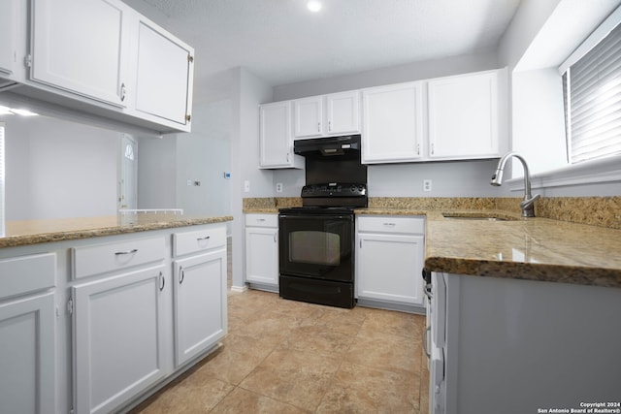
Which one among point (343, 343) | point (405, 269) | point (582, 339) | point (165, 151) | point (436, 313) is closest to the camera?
point (582, 339)

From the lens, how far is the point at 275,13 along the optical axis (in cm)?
216

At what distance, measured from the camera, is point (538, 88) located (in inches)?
86.3

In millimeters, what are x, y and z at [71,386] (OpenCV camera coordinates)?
(-871, 654, 1057)

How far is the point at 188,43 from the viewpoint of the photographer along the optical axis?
2.59 m

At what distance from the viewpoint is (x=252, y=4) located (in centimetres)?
206

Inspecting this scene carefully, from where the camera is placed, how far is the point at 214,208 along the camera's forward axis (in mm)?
6949

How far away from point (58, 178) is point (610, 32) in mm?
4721

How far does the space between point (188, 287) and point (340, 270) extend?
1.40 m

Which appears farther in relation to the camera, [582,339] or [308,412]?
[308,412]

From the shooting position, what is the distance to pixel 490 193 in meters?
2.74

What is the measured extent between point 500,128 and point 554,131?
384 millimetres

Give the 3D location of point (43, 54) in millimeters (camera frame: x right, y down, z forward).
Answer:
(-1105, -629, 1198)

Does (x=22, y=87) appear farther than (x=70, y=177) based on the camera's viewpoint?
No

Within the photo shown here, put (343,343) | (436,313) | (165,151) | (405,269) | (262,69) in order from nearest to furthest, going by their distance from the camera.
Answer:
(436,313) < (343,343) < (405,269) < (262,69) < (165,151)

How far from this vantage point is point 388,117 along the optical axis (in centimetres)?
276

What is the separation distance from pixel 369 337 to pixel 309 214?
1.14 metres

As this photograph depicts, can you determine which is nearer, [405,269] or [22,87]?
[22,87]

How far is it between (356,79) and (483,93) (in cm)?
127

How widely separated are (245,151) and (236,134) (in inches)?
8.0

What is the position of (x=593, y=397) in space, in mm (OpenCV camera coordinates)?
(466, 314, 478)

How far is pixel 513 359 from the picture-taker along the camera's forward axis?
1.69 feet

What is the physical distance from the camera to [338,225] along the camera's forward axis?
8.48ft
